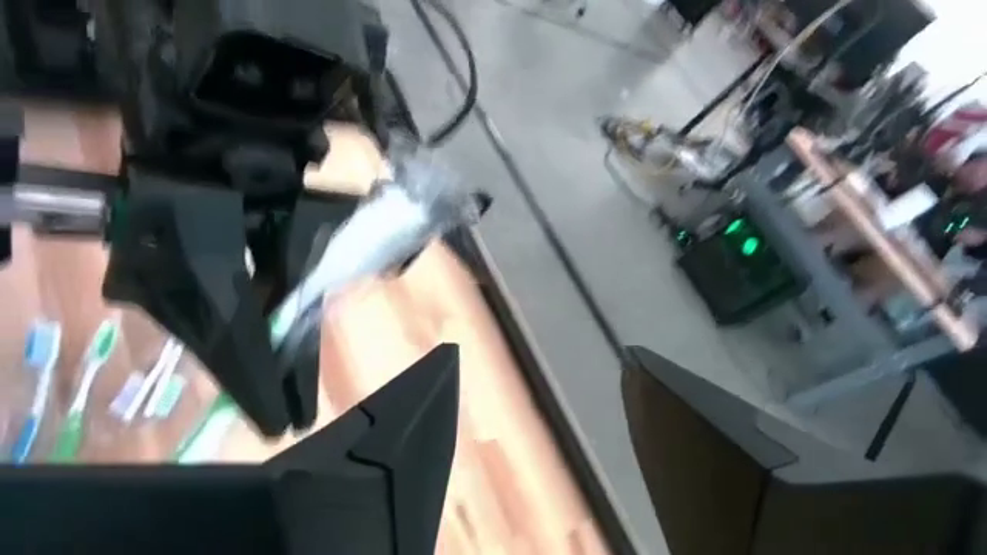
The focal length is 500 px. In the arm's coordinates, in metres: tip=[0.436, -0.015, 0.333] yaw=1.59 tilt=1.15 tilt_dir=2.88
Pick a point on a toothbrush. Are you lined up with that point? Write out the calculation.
Toothbrush: at (42, 347)
Where the gripper would land if lowered straight down: below the image
Gap right in the image ≈ -0.168 m
Gap up in the image ≈ 0.127 m
Image right, in the arm's axes = (cos(yaw), sin(yaw)) = (cos(1.59), sin(1.59)) = (-0.019, 1.000)
Image up, in the arm's axes = (-sin(yaw), cos(yaw)) = (-1.000, -0.019)
Move = gap right × image right + gap up × image up = -0.168 × (-0.019, 1.000) + 0.127 × (-1.000, -0.019) = (-0.124, -0.170) m
Goal = tip + move = (0.436, -0.015) + (-0.124, -0.170) = (0.312, -0.185) m
Distance to move = √((-0.124)² + (-0.170)²) = 0.210 m
Lined up (within 0.02 m)? 0.210 ≥ 0.02, so no
